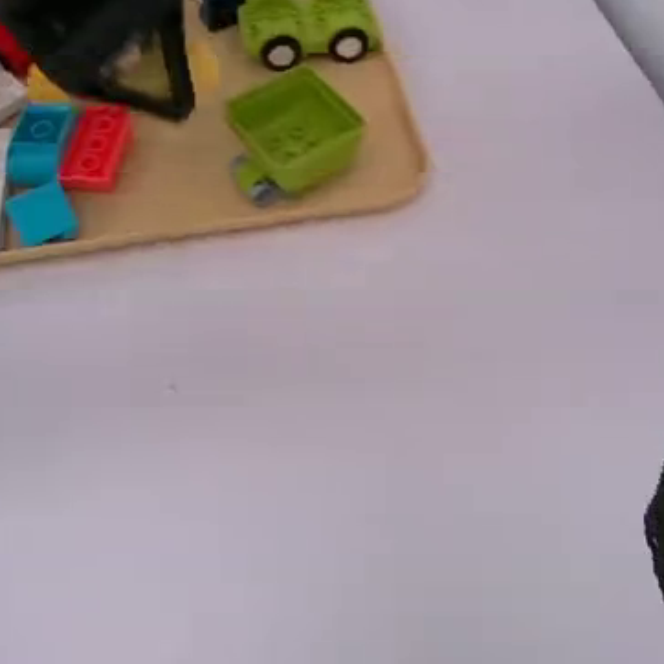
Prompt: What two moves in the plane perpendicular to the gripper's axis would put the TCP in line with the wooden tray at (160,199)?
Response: 9.3 centimetres left, 9.7 centimetres down.

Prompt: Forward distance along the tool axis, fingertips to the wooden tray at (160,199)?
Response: 33.7 centimetres.

